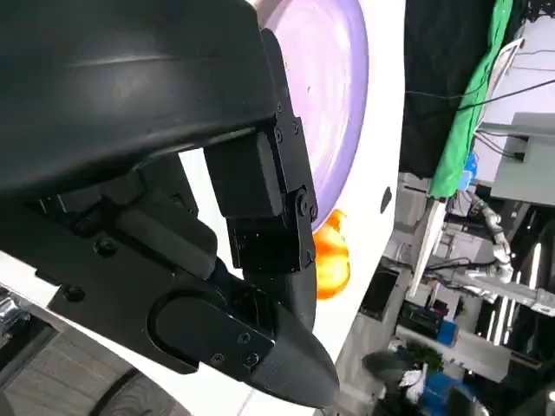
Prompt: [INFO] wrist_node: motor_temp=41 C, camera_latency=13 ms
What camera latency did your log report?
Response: 13 ms

Prompt: Estimate how far from the lens the surface at [331, 292] is. Answer in millimetres.
Response: 355

Prompt: How far apart, point to point, are the spot located at [329, 261] and the surface at [192, 168] (millimetres)?
Response: 181

Prompt: Say which is nearer to the lens: the surface at [192, 168] or the spot located at [329, 261].
Response: surface at [192, 168]

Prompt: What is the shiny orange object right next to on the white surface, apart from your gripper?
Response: A purple plate

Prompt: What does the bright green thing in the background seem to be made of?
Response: It seems to be made of fabric.

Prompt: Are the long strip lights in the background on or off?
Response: On

